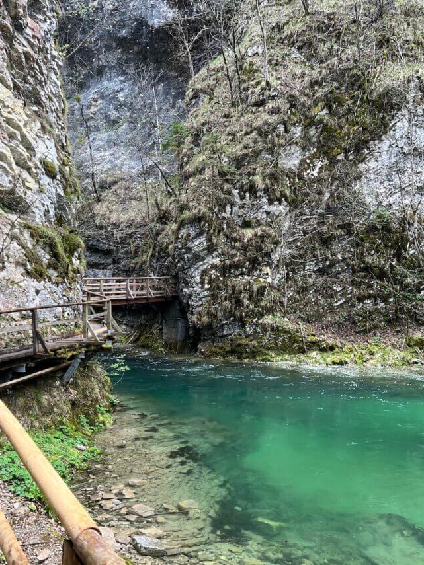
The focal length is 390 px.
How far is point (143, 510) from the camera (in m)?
5.551
